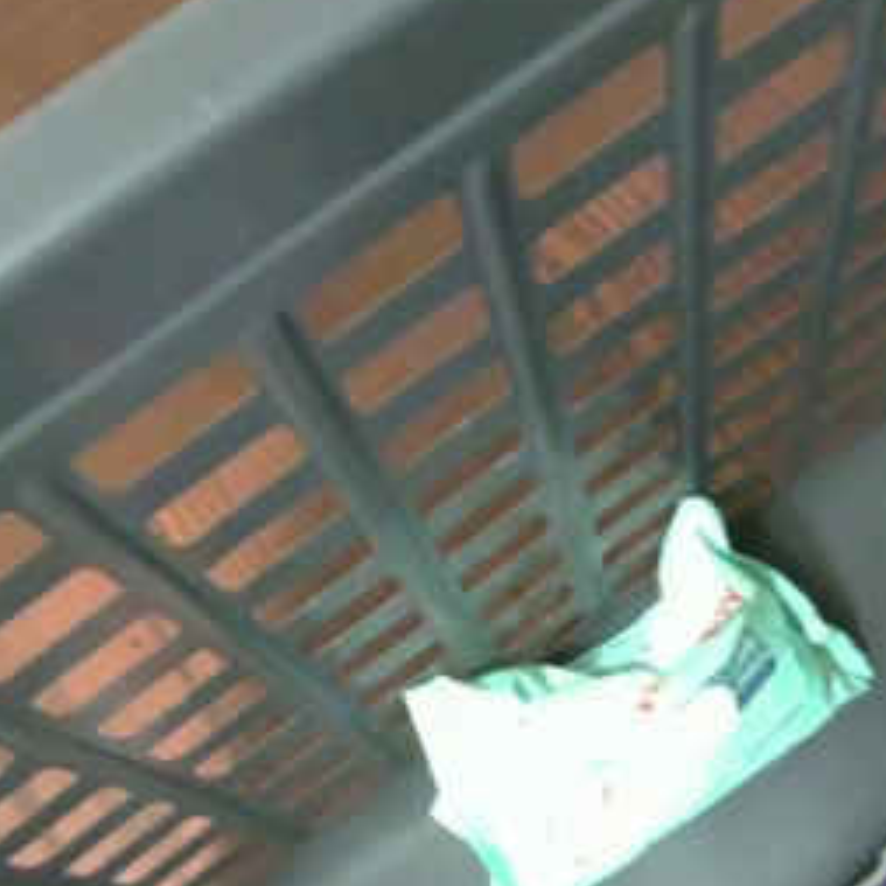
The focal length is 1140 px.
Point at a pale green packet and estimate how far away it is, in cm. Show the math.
Location: (583, 754)
Opposite edges: (448, 826), (793, 585)
Apparent size = √((793 - 448)² + (826 - 585)²) = 421 px
True size ≈ 11.3 cm
Distance = focal length × true size / apparent size = 1140 × 11.3 / 421 = 30.6 cm
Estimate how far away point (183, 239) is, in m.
0.13
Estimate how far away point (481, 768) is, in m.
0.29
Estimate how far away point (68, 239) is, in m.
0.12
